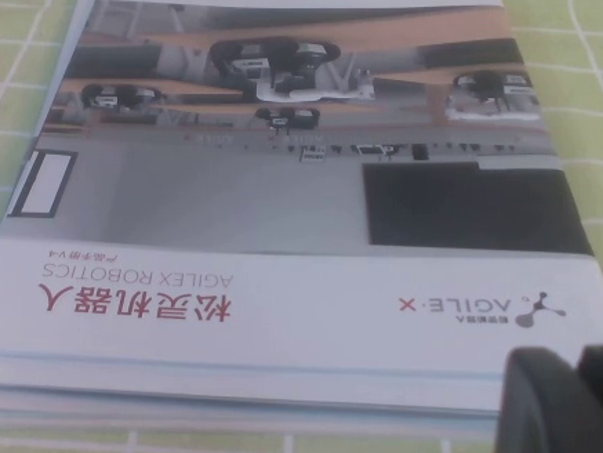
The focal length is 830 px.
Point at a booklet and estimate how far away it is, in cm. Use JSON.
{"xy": [284, 195], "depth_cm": 32.0}
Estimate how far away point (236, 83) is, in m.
0.378
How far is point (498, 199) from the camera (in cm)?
31.8
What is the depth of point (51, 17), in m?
0.438
